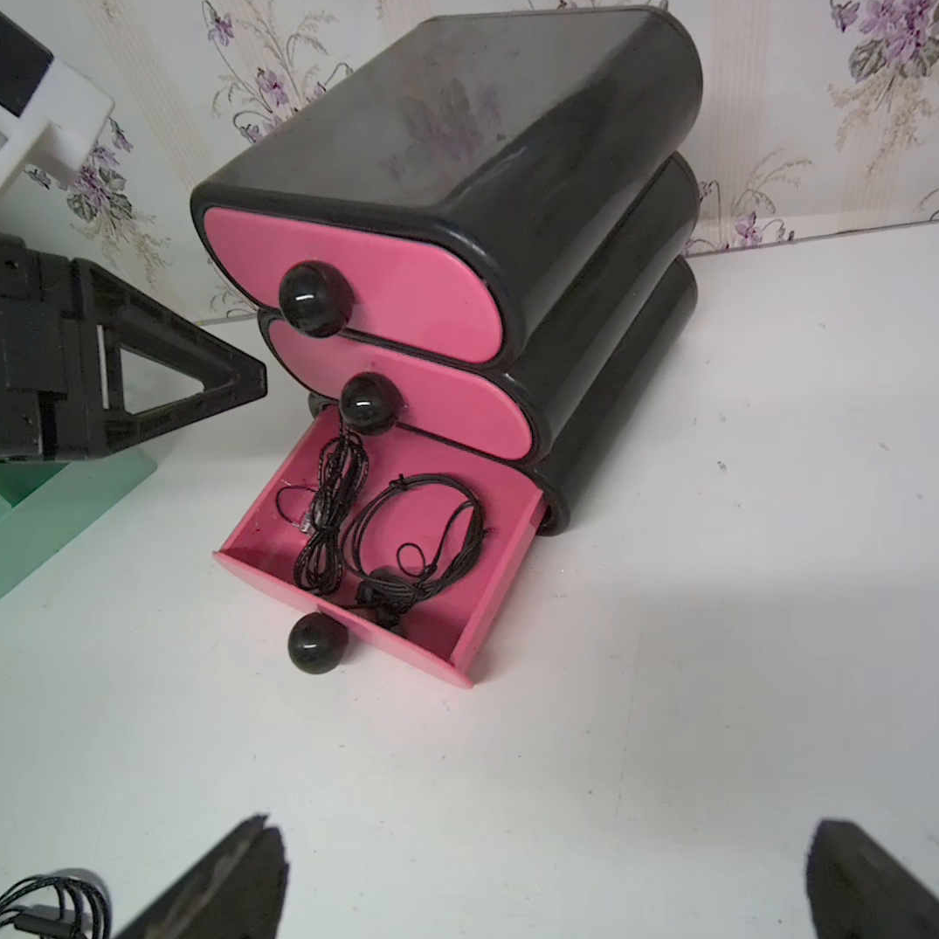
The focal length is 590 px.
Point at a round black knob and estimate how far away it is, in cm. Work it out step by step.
Location: (315, 296)
Endpoints: (279, 299), (354, 299)
Size in the image = 354 − 279 = 75 px
Actual size ≈ 3.1 cm
Distance from the camera = focal length × actual size / size in the image = 590 × 3.1 / 75 = 24.4 cm
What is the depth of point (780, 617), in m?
0.298
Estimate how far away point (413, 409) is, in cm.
31.0
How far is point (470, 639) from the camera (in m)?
0.290
